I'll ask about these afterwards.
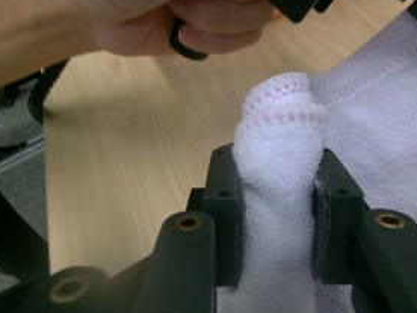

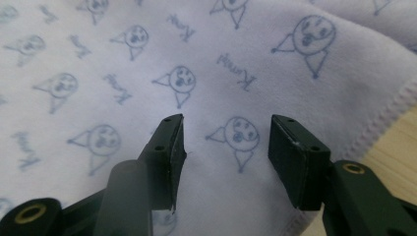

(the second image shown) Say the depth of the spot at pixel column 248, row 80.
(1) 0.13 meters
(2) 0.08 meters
(1) 0.13 meters
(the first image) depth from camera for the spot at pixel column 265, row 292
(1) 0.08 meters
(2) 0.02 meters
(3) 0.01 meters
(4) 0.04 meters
(1) 0.08 meters
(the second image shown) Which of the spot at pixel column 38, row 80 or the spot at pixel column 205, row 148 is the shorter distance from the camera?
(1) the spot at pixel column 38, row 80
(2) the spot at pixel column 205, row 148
(2) the spot at pixel column 205, row 148
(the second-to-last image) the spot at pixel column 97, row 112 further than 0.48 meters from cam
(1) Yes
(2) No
(2) No
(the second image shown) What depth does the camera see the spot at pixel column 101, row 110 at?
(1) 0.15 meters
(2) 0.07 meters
(1) 0.15 meters
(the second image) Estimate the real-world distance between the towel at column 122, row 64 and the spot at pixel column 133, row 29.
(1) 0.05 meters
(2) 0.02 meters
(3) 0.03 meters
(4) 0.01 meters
(3) 0.03 meters
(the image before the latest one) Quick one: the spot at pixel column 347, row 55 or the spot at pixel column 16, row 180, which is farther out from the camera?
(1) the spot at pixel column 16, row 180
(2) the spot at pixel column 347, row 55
(1) the spot at pixel column 16, row 180
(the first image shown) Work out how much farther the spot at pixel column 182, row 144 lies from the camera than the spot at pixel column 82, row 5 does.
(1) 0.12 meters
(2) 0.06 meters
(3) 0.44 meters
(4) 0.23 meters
(2) 0.06 meters
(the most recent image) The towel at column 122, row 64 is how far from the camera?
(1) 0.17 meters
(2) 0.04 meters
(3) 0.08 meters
(1) 0.17 meters
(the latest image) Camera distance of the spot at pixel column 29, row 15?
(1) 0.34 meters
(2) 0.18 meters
(2) 0.18 meters
